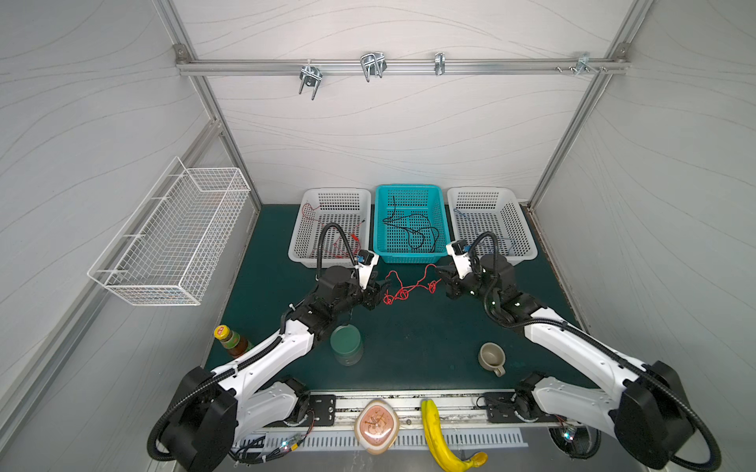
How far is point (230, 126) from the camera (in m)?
1.003
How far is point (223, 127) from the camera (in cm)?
96.4
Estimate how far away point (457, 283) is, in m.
0.718
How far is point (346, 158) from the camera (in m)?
1.125
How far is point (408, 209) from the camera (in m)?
1.230
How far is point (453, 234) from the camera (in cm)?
101.4
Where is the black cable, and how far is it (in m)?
(435, 234), 1.107 m
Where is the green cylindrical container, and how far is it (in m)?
(345, 336), 0.769 m
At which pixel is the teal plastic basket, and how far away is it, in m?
(410, 224), 1.175 m
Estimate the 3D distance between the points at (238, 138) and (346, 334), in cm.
78.8
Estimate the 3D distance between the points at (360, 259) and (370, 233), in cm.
32.5
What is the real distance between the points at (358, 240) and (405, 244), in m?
0.183
